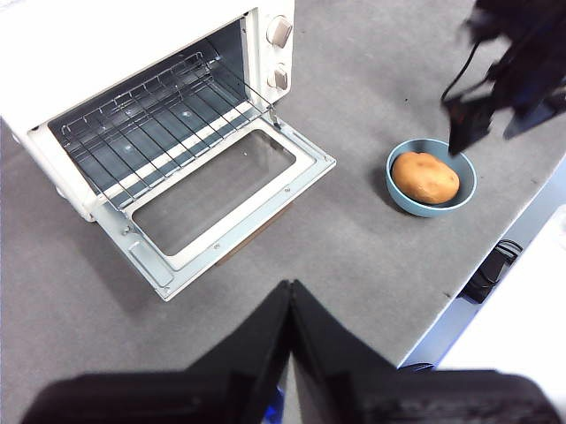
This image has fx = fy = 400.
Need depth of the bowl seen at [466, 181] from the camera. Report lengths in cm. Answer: It's roughly 55.2 cm from the lens.
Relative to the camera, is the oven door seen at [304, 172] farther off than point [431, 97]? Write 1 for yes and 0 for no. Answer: 0
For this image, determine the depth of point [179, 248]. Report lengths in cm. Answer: 53.8 cm or so.
